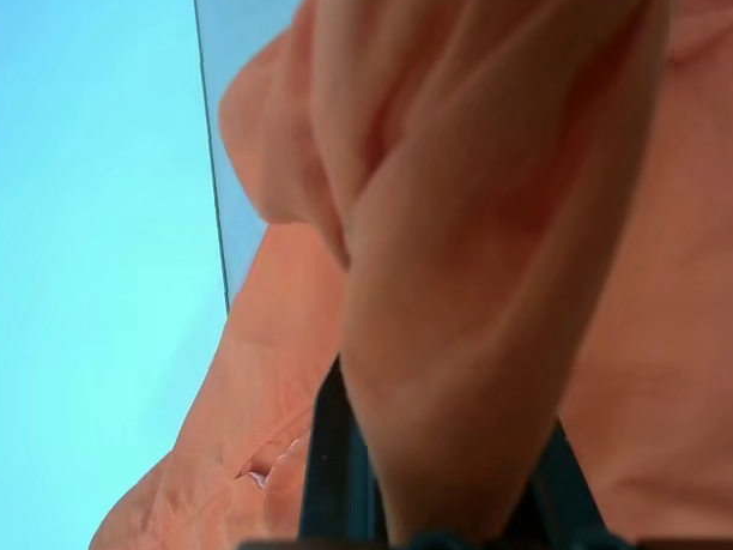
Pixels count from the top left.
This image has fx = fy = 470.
What's the distance to the spot at 698,32 from the camera position?

145 millimetres

Relative to the camera, is the spot at 559,521 nearer than the spot at 538,319?

yes

The spot at 689,235 closer than 100 millimetres to the lens?

no

How far off is the spot at 719,425 from the spot at 538,319?

119 millimetres

The spot at 698,32 is how far from the spot at 559,521?

159 millimetres

Find the depth of the spot at 719,425.

153 millimetres

